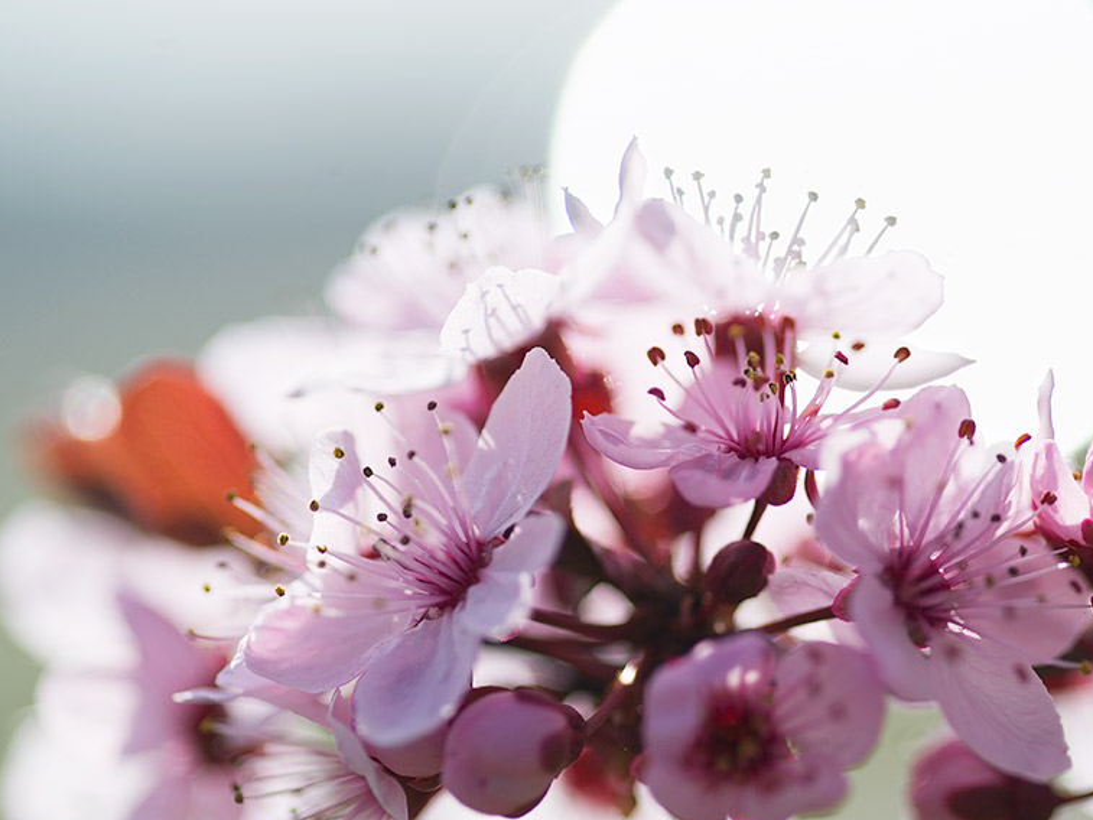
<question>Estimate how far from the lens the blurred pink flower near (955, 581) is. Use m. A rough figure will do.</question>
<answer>0.09 m</answer>
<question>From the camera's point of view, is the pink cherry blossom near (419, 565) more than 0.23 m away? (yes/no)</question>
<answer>no</answer>
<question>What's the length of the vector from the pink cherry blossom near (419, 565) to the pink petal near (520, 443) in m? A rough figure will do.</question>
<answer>0.01 m</answer>
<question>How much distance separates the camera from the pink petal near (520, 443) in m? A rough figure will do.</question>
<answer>0.09 m</answer>
